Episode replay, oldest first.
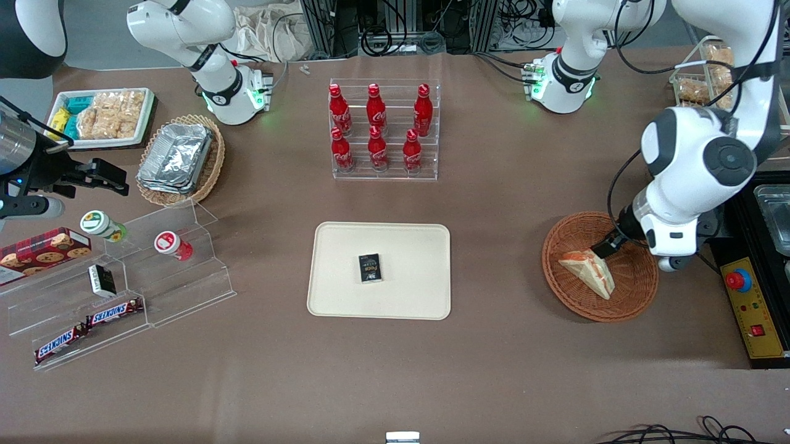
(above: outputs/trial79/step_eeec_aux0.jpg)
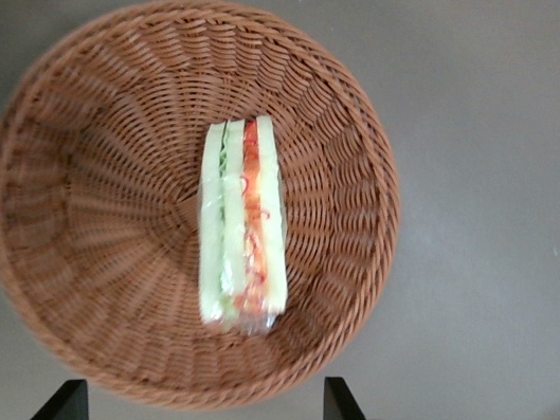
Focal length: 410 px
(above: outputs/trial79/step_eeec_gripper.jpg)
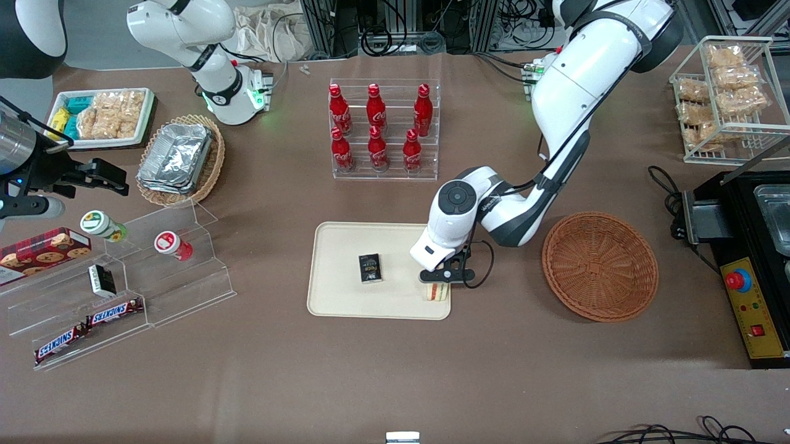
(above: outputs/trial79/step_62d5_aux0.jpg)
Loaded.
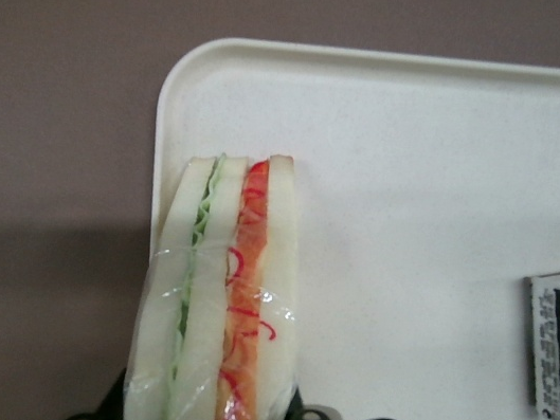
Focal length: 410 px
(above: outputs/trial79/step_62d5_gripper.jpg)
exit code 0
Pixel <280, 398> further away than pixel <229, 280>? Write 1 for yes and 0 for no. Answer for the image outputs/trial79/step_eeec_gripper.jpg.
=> 1
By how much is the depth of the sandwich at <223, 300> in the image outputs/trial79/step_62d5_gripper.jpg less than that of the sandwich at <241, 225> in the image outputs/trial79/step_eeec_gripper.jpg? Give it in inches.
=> 5.4 inches.
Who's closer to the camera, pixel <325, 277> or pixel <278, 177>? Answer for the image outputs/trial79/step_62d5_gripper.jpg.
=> Pixel <278, 177>.
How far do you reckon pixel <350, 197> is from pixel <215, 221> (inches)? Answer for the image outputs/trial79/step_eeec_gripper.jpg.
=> ~4.3 inches.
